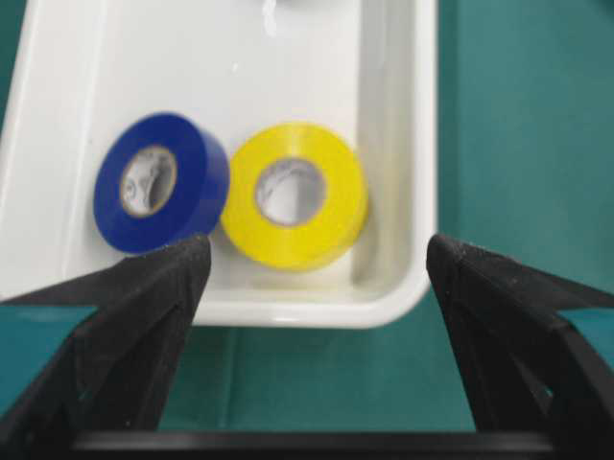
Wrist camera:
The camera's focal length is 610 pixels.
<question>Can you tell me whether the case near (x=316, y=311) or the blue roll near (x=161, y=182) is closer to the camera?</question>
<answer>The case.</answer>
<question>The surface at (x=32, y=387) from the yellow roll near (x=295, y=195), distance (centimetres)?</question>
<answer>23.1 cm.</answer>
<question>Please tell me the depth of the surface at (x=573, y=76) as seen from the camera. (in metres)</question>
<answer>0.308 m.</answer>
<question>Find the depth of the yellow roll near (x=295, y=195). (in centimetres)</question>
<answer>31.4 cm.</answer>
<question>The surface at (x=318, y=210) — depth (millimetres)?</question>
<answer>297 mm.</answer>
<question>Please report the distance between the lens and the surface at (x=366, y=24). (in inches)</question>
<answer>13.3 in.</answer>
